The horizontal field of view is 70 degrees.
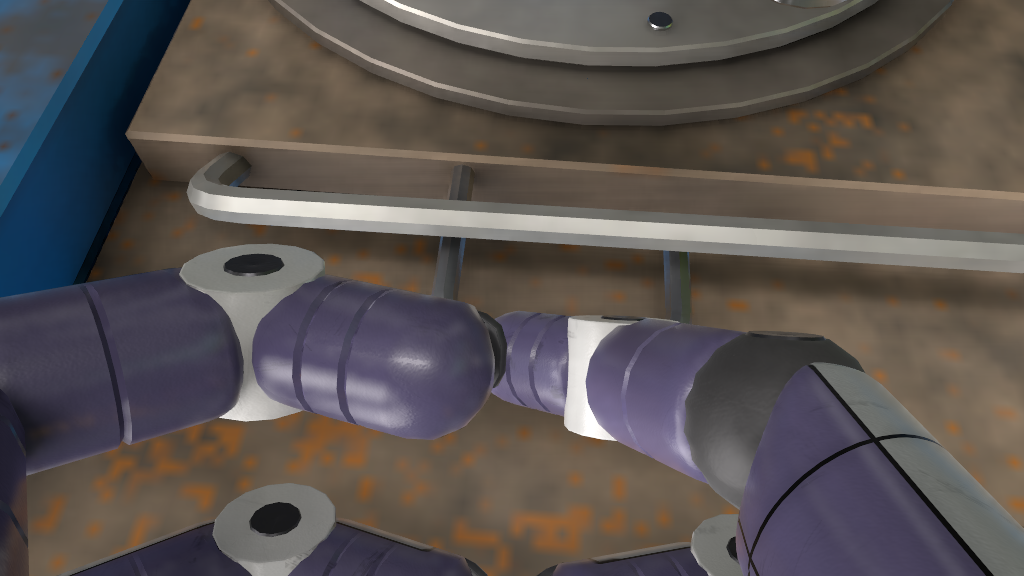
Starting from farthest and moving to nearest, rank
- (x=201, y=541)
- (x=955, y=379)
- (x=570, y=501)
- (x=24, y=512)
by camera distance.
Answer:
(x=955, y=379), (x=570, y=501), (x=201, y=541), (x=24, y=512)

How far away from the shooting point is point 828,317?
0.887ft

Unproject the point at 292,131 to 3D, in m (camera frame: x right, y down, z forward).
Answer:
(-0.084, -0.060, 0.278)

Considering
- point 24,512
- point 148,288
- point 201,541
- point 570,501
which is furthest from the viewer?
point 570,501

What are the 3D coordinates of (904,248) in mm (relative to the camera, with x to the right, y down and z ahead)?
(121, -12, 224)

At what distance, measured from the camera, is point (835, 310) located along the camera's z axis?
0.893 feet

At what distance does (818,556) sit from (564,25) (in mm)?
244

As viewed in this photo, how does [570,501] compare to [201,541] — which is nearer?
[201,541]

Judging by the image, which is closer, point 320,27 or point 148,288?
point 148,288

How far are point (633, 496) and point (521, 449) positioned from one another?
3.9 cm

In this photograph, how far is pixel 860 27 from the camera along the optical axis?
303mm

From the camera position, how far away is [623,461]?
0.240 meters

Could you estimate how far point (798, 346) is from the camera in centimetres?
11.1

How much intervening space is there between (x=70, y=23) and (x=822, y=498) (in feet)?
1.005

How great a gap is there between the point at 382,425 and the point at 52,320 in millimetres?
53

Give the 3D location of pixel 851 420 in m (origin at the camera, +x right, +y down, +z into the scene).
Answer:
(0.043, 0.017, 0.092)

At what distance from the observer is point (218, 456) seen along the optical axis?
0.786 ft

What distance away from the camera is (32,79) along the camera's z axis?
0.854 feet

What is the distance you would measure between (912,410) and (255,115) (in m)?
0.263

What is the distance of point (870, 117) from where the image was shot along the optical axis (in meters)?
0.286

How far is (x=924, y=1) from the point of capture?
1.024 feet

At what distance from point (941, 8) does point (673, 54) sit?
0.417 ft

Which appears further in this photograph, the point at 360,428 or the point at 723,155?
the point at 723,155
